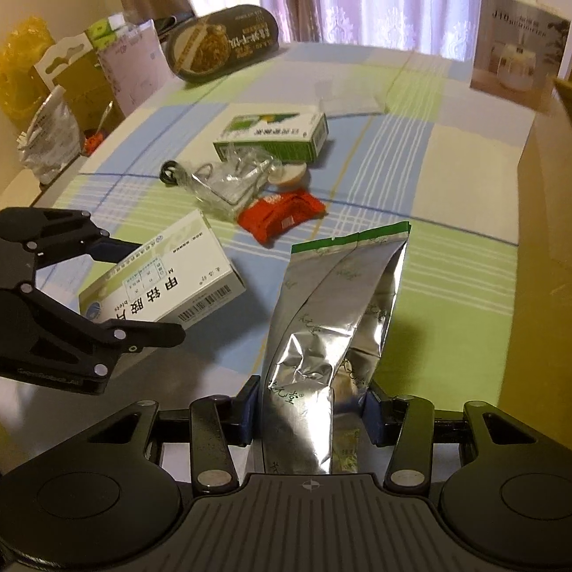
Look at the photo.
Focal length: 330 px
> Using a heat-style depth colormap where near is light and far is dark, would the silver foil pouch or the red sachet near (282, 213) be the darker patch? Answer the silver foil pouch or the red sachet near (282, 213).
the red sachet
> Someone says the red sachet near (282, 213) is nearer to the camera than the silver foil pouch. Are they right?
no
